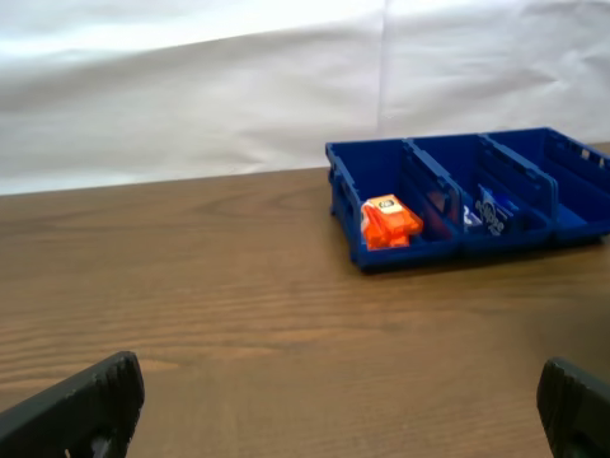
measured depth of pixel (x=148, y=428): 275 millimeters
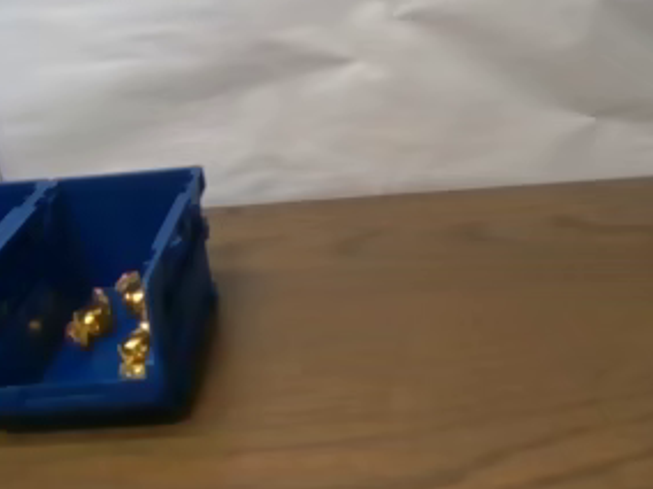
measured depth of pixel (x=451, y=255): 514 millimeters
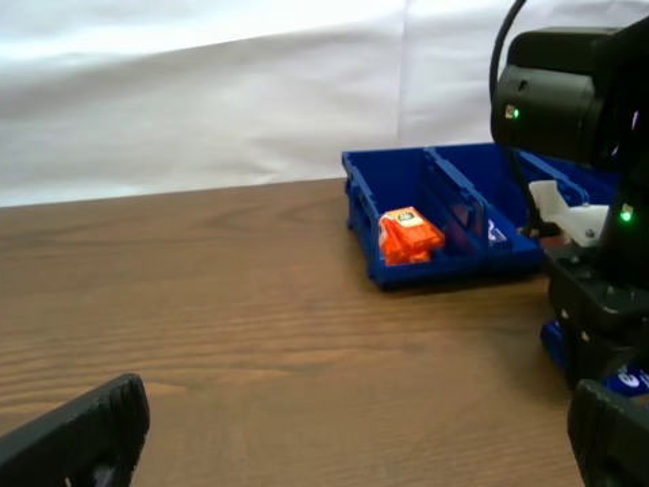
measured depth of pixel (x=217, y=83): 535 millimeters
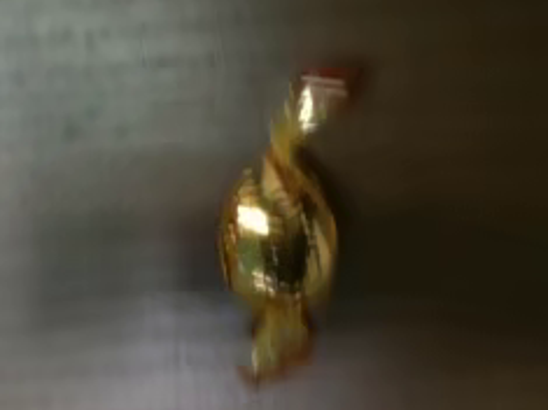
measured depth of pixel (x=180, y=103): 136 millimeters
